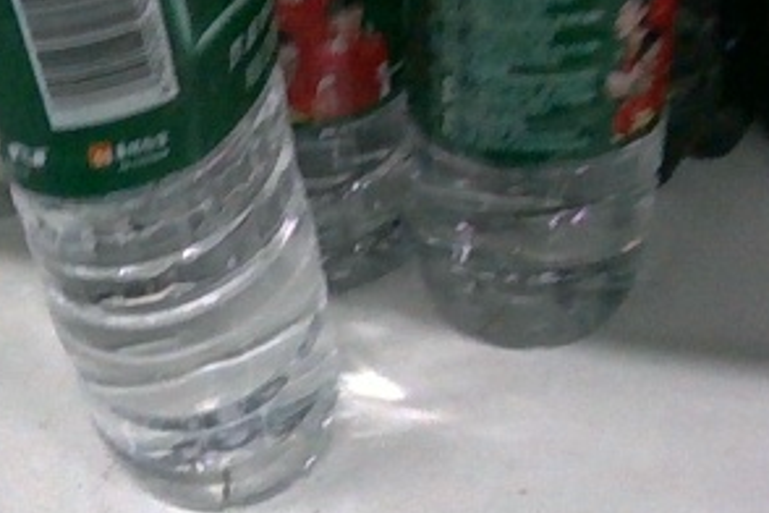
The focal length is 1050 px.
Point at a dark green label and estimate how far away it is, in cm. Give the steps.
Location: (542, 35)
Edges: (408, 40), (669, 35)
Size in the image = √((669 - 408)² + (40 - 35)²) = 261 px
Real size ≈ 5.6 cm
Distance from the camera = focal length × real size / size in the image = 1050 × 5.6 / 261 = 22.5 cm
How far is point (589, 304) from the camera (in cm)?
27.0
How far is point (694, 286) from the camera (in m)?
0.287
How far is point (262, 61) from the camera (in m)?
0.189
